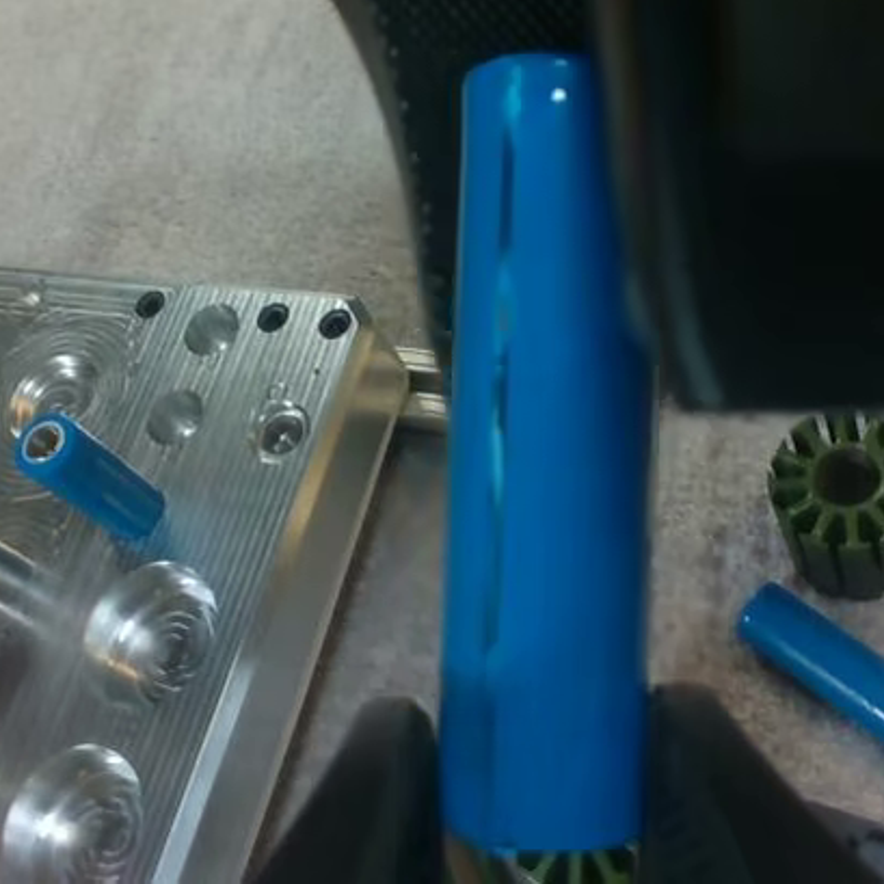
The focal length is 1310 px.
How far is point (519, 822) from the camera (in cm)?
8.1
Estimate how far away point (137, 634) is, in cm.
34.9
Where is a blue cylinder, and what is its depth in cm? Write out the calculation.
Pixel: (876, 694)
Edge pixels: (837, 708), (875, 653)
Size in pixels = √((875 − 837)² + (708 − 653)²) = 67 px
Actual size ≈ 1.6 cm
Depth = focal length × actual size ÷ size in pixels = 1310 × 1.6 ÷ 67 = 31.3 cm
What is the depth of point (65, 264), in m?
0.500
